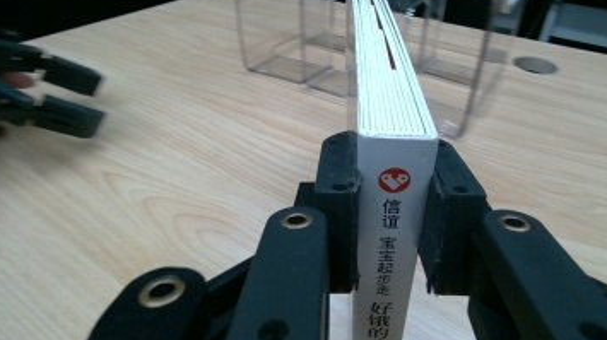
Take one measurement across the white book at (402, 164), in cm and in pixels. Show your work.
Actual size ≈ 1.6 cm
Opposite edges: (359, 165), (434, 164)
Size in the image = √((434 - 359)² + (165 - 164)²) = 75 px
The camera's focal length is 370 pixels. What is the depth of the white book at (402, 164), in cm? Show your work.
Depth = focal length · actual size / size in the image = 370 · 1.6 / 75 = 7.9 cm
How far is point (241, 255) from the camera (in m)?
0.21
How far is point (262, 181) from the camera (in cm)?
25.7
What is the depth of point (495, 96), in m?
0.36
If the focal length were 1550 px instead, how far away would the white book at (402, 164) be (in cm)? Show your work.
Depth = focal length · actual size / size in the image = 1550 · 1.6 / 75 = 33.1 cm
